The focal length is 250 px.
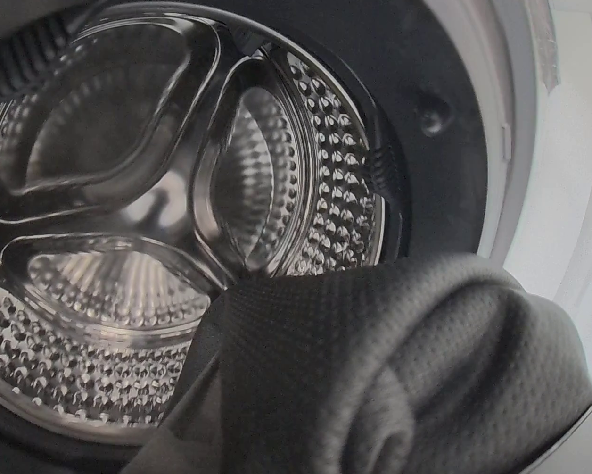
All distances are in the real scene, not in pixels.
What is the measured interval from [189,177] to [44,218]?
0.659ft

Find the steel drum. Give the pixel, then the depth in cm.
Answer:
(109, 236), 25.8 cm

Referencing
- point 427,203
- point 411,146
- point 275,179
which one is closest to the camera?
point 411,146

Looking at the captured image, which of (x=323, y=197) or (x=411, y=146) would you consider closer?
(x=411, y=146)

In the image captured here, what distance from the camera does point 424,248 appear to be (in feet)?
0.533

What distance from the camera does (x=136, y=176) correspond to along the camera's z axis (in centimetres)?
24.5

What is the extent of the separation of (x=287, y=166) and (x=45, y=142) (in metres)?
0.358

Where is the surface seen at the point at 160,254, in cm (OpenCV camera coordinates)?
(-19.1, 2.7, 31.5)

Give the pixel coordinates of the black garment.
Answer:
(384,388)

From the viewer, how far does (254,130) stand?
1.128 feet

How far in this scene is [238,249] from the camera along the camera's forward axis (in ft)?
1.321

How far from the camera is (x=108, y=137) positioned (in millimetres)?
219

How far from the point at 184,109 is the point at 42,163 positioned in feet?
0.630

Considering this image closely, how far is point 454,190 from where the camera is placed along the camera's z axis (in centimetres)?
11.3

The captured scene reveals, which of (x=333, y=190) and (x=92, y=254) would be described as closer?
(x=92, y=254)

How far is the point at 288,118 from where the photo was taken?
372 millimetres

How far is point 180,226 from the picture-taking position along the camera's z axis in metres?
0.308

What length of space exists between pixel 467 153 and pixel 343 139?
254mm

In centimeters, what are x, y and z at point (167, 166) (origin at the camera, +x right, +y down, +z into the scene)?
(-15.5, -8.6, 26.3)
